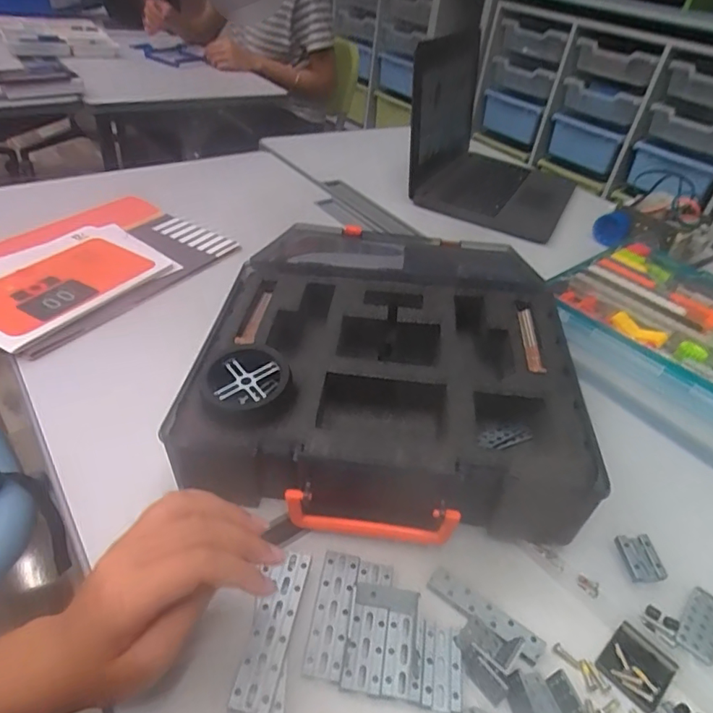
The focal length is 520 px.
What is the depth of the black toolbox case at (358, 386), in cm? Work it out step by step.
Opposite edges: (159, 429), (610, 485)
Physical size ≈ 41.0 cm
Size in the image = √((610 - 159)² + (485 - 429)²) = 454 px
Distance = focal length × physical size / size in the image = 520 × 41.0 / 454 = 47.0 cm
